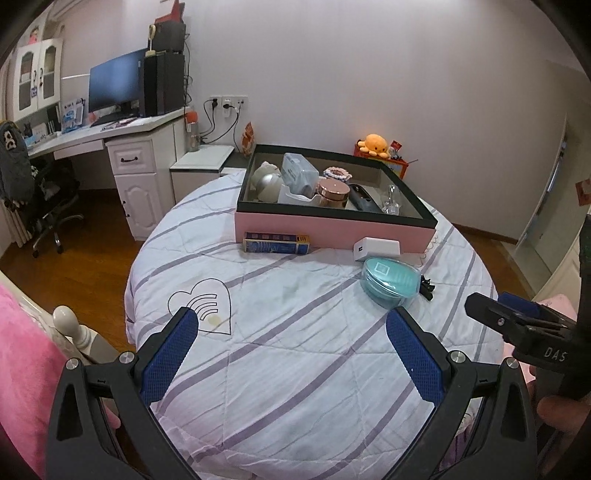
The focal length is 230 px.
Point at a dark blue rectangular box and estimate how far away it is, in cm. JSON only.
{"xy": [276, 243], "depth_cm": 27.1}
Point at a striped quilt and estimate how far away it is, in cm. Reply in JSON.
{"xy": [296, 369], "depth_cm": 16.9}
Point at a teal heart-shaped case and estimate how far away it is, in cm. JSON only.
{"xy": [390, 283], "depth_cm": 22.4}
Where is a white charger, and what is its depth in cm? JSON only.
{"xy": [377, 248], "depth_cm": 26.0}
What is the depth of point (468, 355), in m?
0.18
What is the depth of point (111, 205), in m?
1.49
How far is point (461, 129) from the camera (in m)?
1.23
